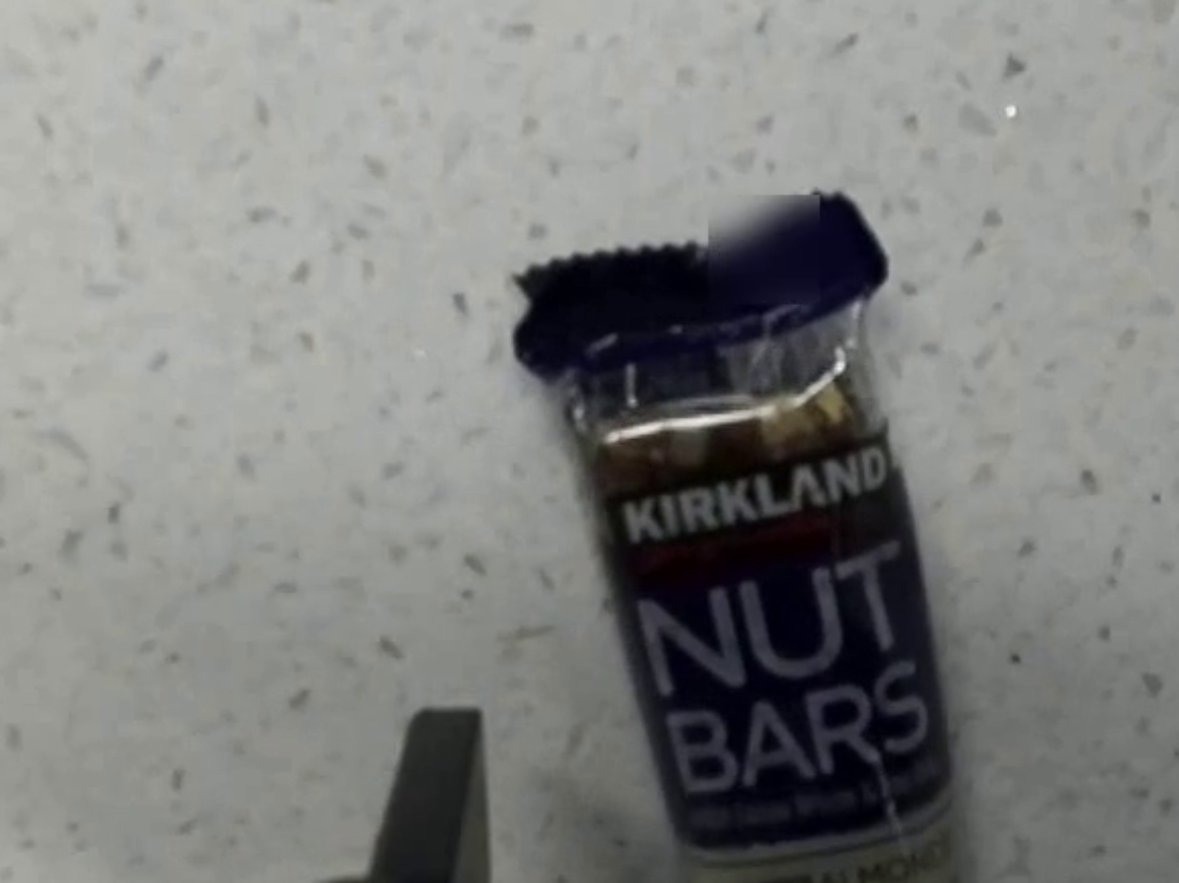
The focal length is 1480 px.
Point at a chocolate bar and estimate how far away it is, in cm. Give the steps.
Position in the image: (798, 723)
Edges: (630, 673), (932, 622)
Size in the image = √((932 − 630)² + (673 − 622)²) = 306 px
Physical size ≈ 3.6 cm
Distance = focal length × physical size ÷ size in the image = 1480 × 3.6 ÷ 306 = 17.4 cm
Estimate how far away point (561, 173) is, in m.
0.174
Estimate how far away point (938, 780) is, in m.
0.176
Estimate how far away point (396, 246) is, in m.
0.176
